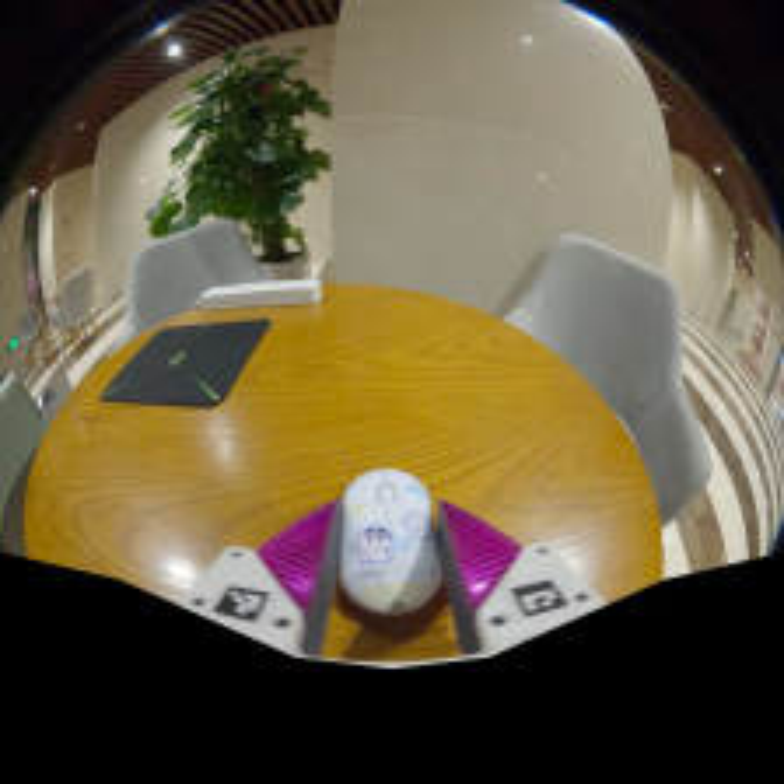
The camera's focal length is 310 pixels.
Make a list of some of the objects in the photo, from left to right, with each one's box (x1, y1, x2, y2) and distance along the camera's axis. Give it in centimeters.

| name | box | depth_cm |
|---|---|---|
| black mouse pad | [102, 318, 270, 406] | 34.2 |
| gray chair | [112, 220, 259, 350] | 85.0 |
| white box | [196, 280, 322, 308] | 47.5 |

